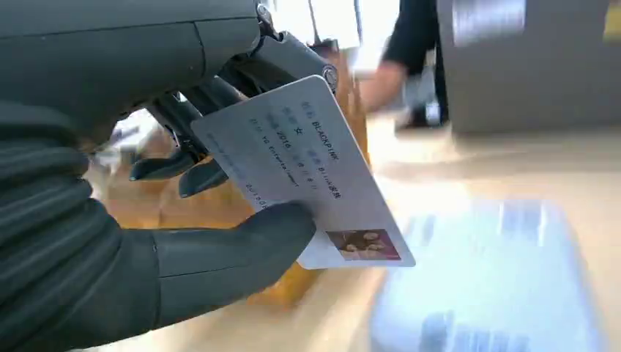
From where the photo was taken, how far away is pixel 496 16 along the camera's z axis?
1.177ft

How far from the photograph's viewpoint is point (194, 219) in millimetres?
238

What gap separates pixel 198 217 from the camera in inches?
9.31
